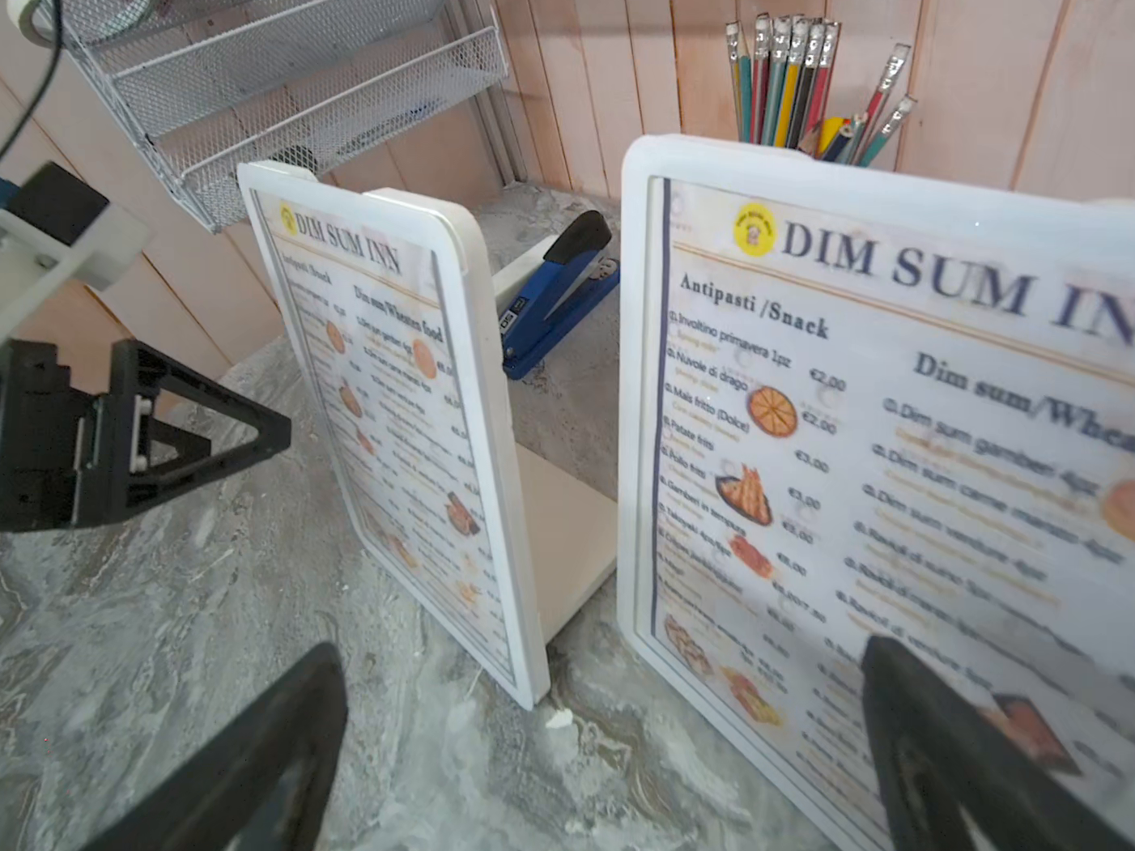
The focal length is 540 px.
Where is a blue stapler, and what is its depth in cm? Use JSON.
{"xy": [562, 277], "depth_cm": 45.0}
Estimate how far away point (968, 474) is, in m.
0.124
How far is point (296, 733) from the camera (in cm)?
7.9
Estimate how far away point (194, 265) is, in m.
0.560
